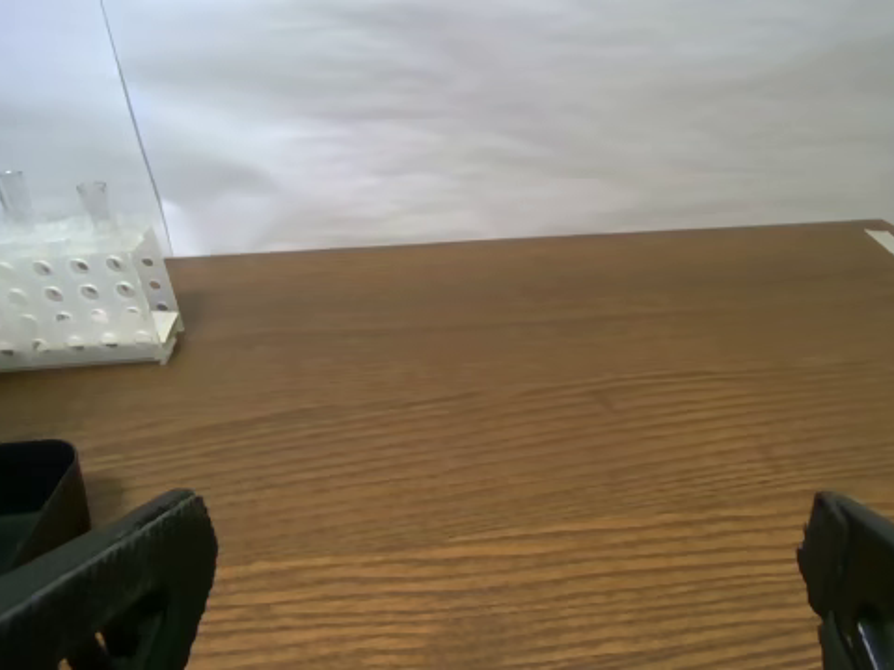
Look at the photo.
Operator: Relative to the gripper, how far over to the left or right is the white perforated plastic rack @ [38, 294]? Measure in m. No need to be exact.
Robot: left: 0.33 meters
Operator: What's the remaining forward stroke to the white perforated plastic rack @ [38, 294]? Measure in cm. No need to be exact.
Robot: 26 centimeters
